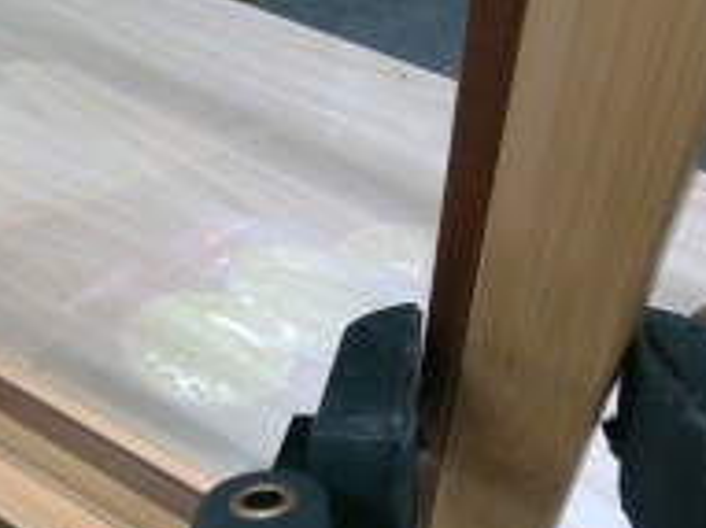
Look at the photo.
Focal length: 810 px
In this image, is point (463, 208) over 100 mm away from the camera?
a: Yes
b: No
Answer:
b
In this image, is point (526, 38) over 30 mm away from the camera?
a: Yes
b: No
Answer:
a
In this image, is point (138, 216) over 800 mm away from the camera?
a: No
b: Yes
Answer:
a
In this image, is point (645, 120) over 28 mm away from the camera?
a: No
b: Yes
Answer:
b
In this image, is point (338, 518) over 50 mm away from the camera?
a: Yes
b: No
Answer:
a
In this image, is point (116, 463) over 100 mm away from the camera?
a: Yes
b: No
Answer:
a
